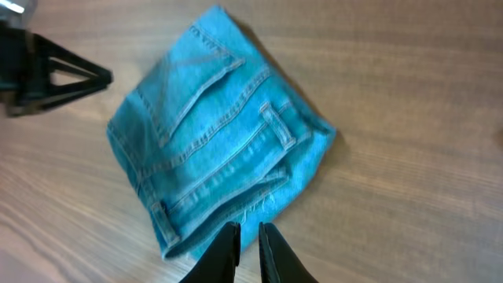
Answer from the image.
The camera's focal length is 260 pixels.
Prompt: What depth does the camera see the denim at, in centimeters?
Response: 30.2

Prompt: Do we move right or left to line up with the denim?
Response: left

